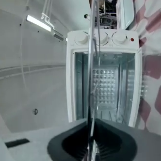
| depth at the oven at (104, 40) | 8.2 inches |
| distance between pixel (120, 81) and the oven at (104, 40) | 12.2 inches |
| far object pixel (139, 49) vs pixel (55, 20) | pixel (55, 20) |
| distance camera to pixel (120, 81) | 16.5 inches |
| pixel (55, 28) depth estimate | 115.4 inches |
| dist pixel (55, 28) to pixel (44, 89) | 111.9 inches |
